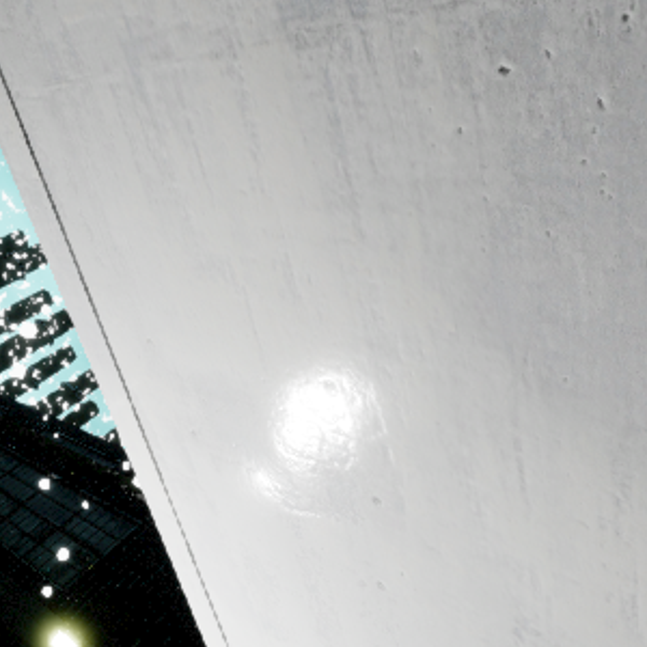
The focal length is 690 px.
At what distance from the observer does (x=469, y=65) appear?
5.11 feet

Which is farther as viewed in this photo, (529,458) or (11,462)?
(11,462)

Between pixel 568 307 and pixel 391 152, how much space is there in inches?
23.1

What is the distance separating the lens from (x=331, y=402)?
2495 mm

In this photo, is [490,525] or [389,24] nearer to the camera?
[389,24]

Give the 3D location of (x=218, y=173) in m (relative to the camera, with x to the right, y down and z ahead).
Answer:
(-0.36, -0.50, 2.25)

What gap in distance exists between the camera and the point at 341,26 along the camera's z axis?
1.70 m

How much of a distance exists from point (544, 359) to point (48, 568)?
10400 millimetres

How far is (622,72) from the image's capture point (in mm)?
1386

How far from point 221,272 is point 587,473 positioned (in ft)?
4.44

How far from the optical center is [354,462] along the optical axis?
259 cm

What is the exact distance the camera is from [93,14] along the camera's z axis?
7.29ft

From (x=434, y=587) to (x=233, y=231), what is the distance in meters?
1.51

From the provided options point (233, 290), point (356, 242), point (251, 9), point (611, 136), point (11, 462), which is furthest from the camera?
point (11, 462)

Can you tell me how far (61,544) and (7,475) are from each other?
9.17ft

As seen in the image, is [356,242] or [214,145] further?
[214,145]

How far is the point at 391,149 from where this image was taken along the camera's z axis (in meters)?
1.80

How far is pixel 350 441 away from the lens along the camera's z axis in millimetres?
2540

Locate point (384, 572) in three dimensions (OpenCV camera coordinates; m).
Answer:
(0.23, 0.97, 2.83)

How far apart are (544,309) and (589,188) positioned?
0.35m

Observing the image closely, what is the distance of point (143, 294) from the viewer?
2.93 meters

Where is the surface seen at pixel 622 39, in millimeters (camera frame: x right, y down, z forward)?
(573, -555, 1356)

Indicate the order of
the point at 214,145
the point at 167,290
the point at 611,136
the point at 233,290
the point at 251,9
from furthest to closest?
the point at 167,290, the point at 233,290, the point at 214,145, the point at 251,9, the point at 611,136
